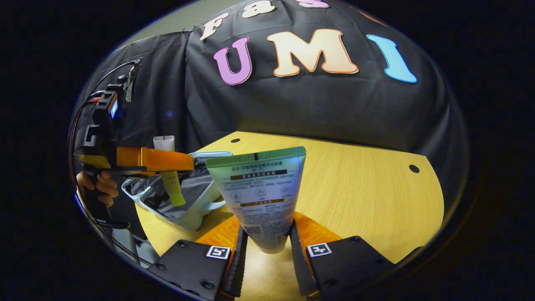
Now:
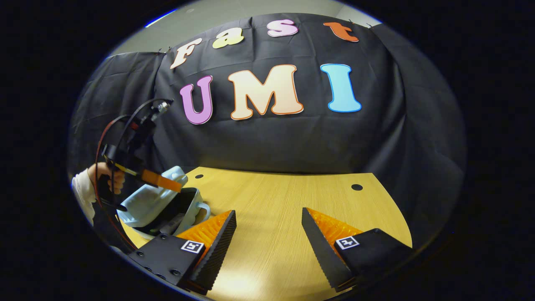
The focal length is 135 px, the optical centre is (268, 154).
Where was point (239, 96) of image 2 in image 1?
[282, 53]
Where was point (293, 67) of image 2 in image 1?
[338, 32]
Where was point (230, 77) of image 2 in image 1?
[269, 38]
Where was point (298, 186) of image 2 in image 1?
[352, 158]
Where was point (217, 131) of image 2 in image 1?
[258, 90]
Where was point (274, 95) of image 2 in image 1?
[323, 53]
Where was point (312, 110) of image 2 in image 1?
[368, 73]
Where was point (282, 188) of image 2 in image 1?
[333, 158]
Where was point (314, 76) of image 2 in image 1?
[363, 42]
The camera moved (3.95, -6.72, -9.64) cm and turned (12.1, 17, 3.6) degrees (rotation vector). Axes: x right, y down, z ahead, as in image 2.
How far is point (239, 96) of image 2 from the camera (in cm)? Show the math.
In image 1: (282, 53)
Lens distortion: too large to triangulate
Estimated depth ≈ 62.2 cm
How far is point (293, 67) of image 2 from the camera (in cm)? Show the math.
In image 1: (338, 32)
Lens distortion: too large to triangulate
Estimated depth ≈ 54.6 cm
